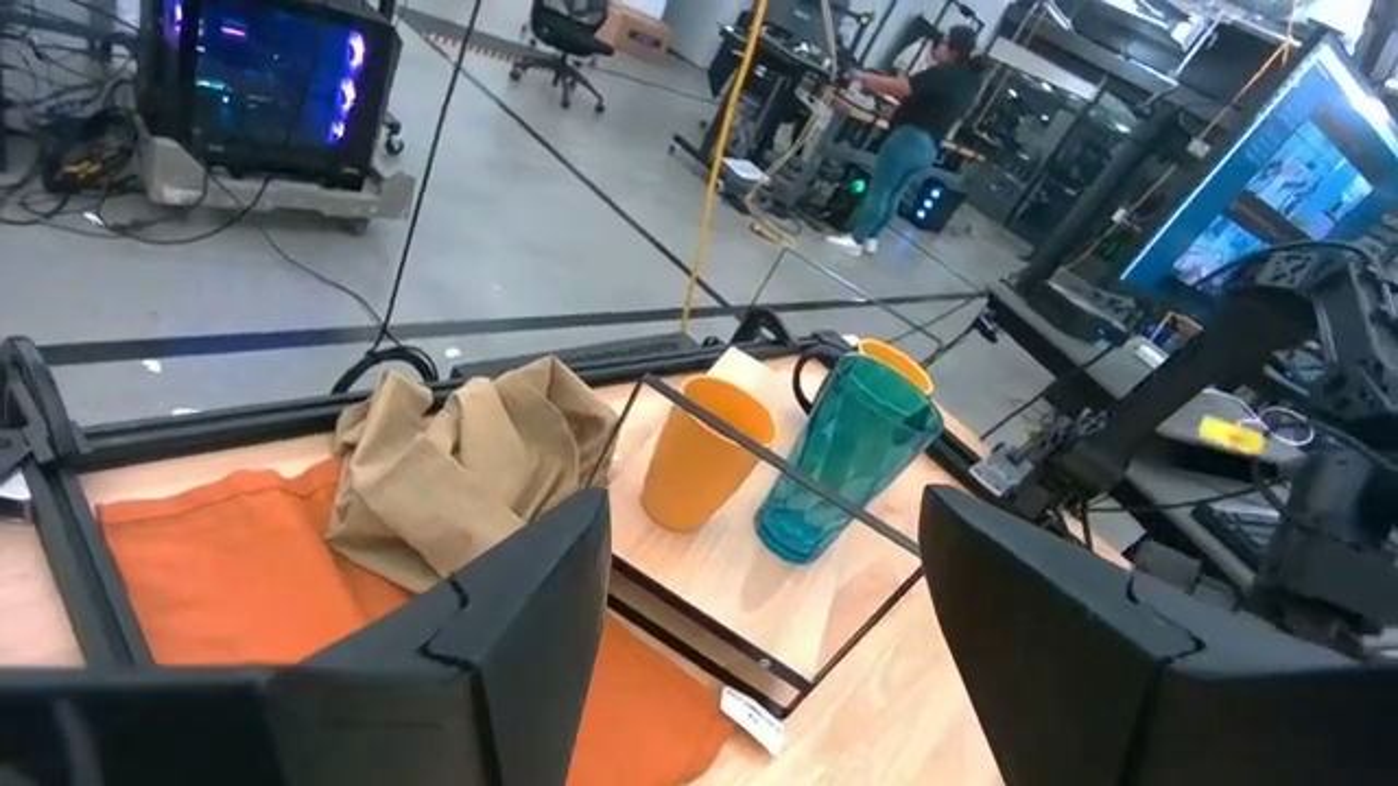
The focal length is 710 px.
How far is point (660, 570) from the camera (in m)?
0.506
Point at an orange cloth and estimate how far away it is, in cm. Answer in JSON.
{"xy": [219, 570], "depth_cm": 39.6}
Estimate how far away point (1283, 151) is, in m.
1.107
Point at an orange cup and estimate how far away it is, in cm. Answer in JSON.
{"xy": [704, 455], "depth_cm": 49.6}
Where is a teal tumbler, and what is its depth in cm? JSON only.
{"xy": [842, 463], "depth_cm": 53.3}
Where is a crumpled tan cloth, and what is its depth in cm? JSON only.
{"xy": [472, 457], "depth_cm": 45.2}
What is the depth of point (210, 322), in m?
1.792
